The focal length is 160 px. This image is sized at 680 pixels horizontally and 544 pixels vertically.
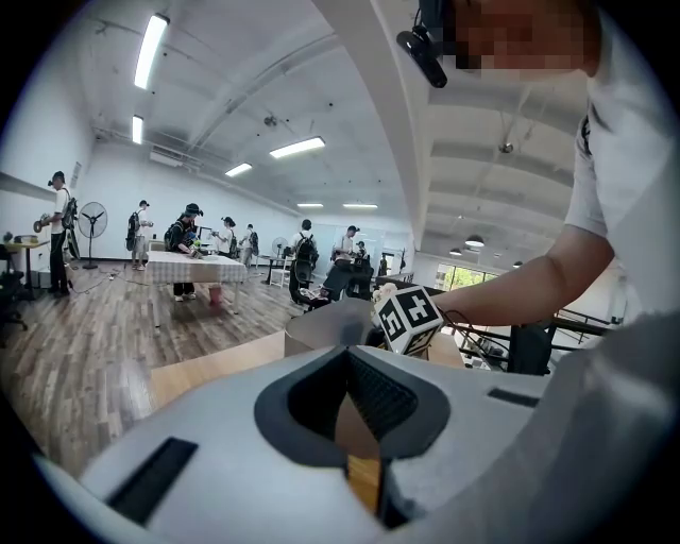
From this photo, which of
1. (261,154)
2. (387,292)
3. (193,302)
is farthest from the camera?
(261,154)

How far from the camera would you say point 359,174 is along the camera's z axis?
4.305 metres

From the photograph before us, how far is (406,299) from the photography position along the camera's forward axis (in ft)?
0.742

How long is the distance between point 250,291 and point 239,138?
3.772 meters

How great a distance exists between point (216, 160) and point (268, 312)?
4857mm

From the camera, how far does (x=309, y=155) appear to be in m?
3.668

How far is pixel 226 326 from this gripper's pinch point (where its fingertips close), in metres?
2.277

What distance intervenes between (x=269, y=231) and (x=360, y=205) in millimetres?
3594

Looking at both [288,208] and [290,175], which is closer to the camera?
[290,175]

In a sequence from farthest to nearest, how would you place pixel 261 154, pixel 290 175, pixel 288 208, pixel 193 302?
pixel 288 208 > pixel 290 175 > pixel 261 154 > pixel 193 302

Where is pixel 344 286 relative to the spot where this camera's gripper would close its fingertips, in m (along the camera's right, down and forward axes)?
(0.039, 0.201, 2.291)

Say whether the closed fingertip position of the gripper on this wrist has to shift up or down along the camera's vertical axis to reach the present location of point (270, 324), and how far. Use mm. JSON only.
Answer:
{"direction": "down", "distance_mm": 733}

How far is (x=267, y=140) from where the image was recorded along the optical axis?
3080 mm

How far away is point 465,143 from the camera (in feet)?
7.228

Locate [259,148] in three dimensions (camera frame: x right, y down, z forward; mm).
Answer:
(-2160, -3208, 3363)

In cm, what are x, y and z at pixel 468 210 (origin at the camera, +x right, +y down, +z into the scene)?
(415.2, -193.1, 430.2)

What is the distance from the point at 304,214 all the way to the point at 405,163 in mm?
5653

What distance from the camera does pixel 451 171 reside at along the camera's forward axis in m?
3.125

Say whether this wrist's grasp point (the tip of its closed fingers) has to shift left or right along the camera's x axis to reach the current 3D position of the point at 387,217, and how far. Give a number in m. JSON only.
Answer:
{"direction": "right", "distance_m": 1.552}

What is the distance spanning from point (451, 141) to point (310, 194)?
209.07 inches

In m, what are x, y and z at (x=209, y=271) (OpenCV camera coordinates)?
(-1.622, 0.025, 1.650)

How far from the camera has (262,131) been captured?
2.728 meters

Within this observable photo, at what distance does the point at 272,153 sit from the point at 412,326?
11.624 feet

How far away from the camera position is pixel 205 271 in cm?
160.1

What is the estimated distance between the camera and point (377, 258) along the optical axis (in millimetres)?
5281

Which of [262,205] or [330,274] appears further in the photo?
[262,205]

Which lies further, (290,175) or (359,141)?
(290,175)
